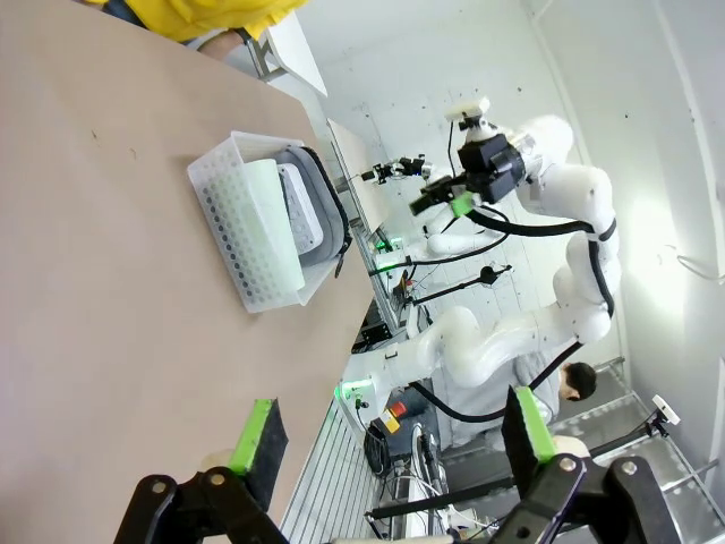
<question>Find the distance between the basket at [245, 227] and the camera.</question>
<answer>Approx. 44.3 cm</answer>
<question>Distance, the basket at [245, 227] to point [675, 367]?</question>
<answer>Approx. 352.6 cm</answer>
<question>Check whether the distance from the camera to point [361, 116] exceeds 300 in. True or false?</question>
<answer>False</answer>
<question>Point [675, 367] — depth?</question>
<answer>Approx. 260.2 cm</answer>
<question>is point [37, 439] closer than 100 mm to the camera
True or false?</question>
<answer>False</answer>
